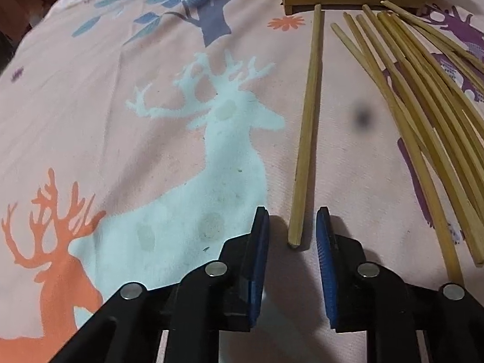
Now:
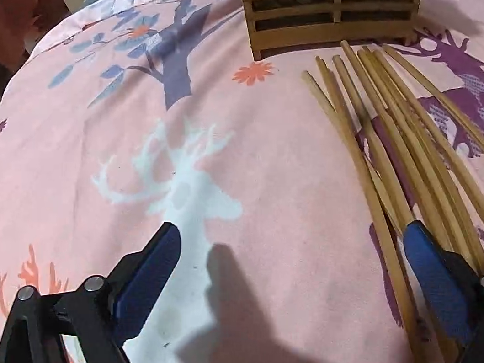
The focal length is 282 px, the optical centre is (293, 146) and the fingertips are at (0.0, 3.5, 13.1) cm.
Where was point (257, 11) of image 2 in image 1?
out of view
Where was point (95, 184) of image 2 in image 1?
[131, 105]
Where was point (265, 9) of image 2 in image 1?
out of view
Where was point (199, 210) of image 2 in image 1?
[244, 121]
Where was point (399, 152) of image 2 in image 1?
[419, 89]
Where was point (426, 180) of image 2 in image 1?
[442, 112]
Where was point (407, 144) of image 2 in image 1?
[425, 84]
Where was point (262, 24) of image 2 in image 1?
out of view
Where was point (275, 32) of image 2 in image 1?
out of view
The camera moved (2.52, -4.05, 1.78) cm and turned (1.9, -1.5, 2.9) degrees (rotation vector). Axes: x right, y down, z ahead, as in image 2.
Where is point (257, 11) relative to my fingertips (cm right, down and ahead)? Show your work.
In image 1: out of view, so can't triangulate
Depth ≈ 18.9 cm
Right of the camera ≈ -2.7 cm
Down from the camera ≈ -9.9 cm
From the fingertips = (right, down, depth) - fingertips = (-2.7, -9.9, 18.9) - (0.0, 3.5, 13.1) = (-2.7, -13.4, 5.8) cm
Between the fingers? no
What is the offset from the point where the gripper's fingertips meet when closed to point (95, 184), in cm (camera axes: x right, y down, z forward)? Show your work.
In image 1: (131, 105)
Lens distortion: too large to triangulate
Depth ≈ 15.1 cm
Right of the camera ≈ -13.0 cm
Down from the camera ≈ 2.5 cm
From the fingertips = (right, down, depth) - fingertips = (-13.0, 2.5, 15.1) - (0.0, 3.5, 13.1) = (-13.0, -1.0, 2.0) cm
Between the fingers? no
